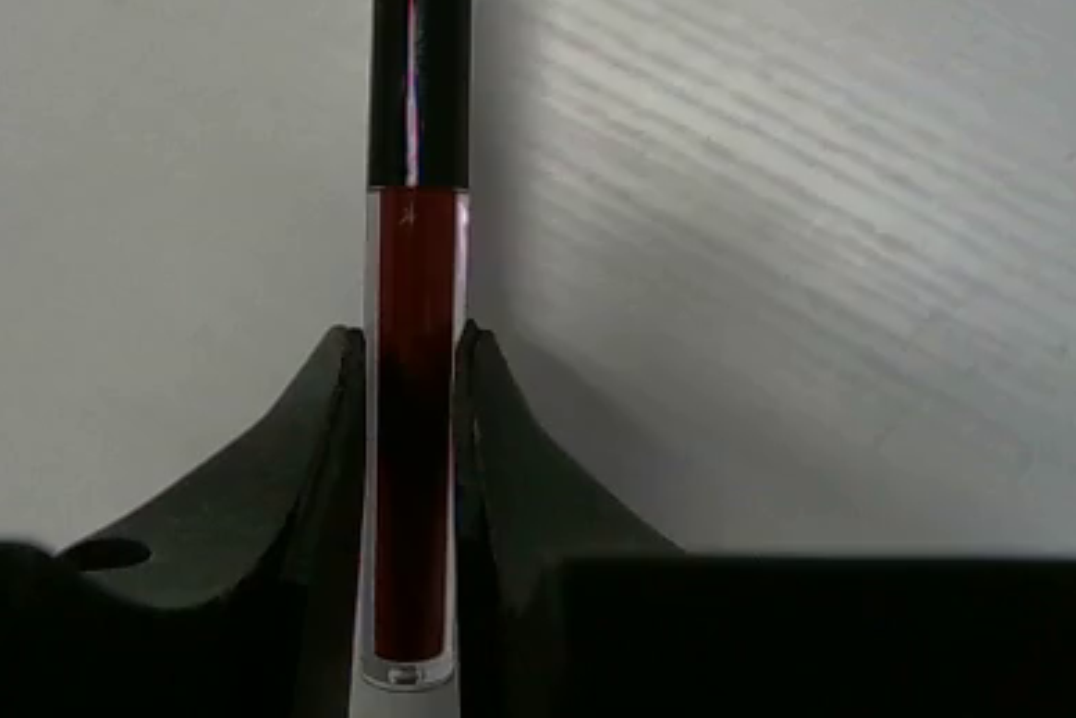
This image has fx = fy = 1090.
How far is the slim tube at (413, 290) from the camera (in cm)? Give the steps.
Physical span ≈ 1.2 cm
Edges: (368, 290), (465, 291)
Span in pixels = √((465 - 368)² + (291 - 290)²) = 97 px
Distance = focal length · physical span / span in pixels = 1090 · 1.2 / 97 = 13.5 cm
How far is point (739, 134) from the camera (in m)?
0.166
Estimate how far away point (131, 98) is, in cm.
18.6
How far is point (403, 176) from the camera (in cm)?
13.8
